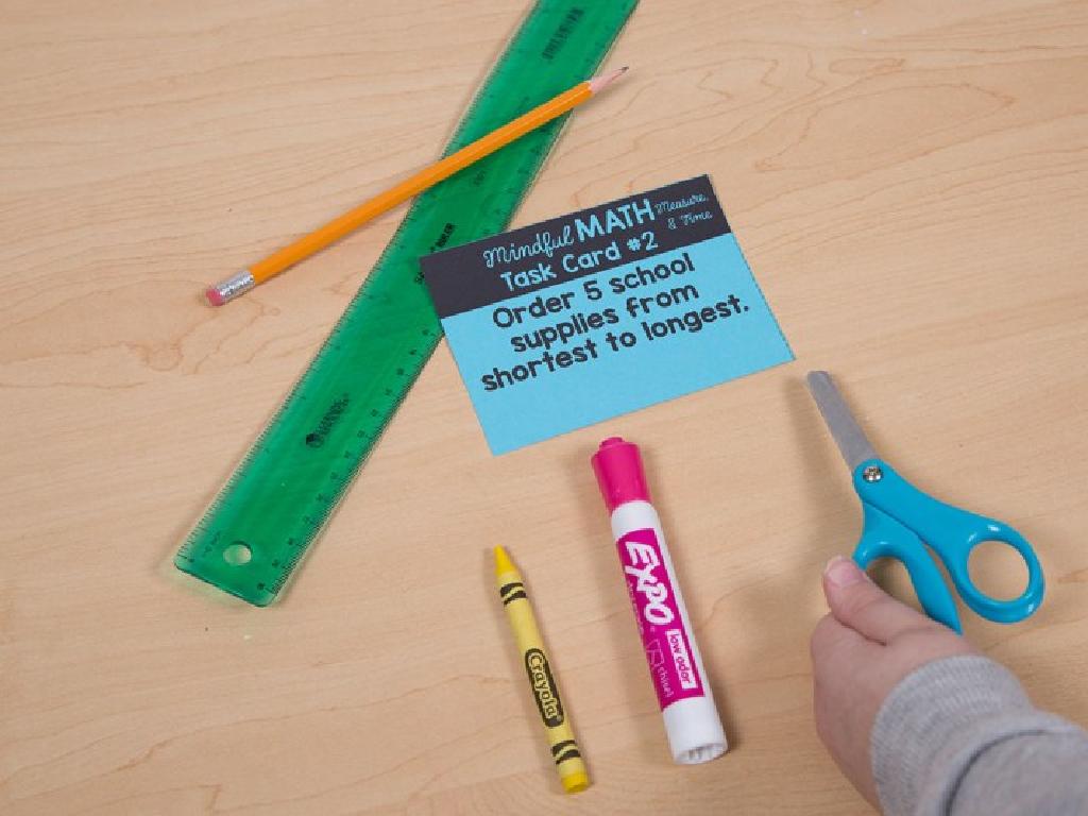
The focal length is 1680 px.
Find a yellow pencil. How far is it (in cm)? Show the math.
Pixel: (404, 191)
Endpoints: (208, 300), (623, 68)
Size in pixels = √((623 - 208)² + (300 - 68)²) = 475 px
Physical size ≈ 18.8 cm
Distance = focal length × physical size / size in pixels = 1680 × 18.8 / 475 = 66.5 cm
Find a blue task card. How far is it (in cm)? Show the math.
Pixel: (601, 312)
Endpoints: (452, 345), (755, 283)
Size in pixels = √((755 - 452)² + (345 - 283)²) = 309 px
Physical size ≈ 12.0 cm
Distance = focal length × physical size / size in pixels = 1680 × 12.0 / 309 = 65.2 cm
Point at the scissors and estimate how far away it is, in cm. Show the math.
Pixel: (921, 526)
Endpoints: (809, 373), (1013, 622)
Size in pixels = √((1013 - 809)² + (622 - 373)²) = 322 px
Physical size ≈ 11.3 cm
Distance = focal length × physical size / size in pixels = 1680 × 11.3 / 322 = 59.0 cm
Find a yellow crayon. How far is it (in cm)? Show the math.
Pixel: (541, 676)
Endpoints: (497, 547), (578, 791)
Size in pixels = √((578 - 497)² + (791 - 547)²) = 257 px
Physical size ≈ 8.9 cm
Distance = focal length × physical size / size in pixels = 1680 × 8.9 / 257 = 58.2 cm
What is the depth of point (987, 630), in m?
0.589
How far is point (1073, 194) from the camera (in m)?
0.671
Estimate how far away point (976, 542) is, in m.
0.585
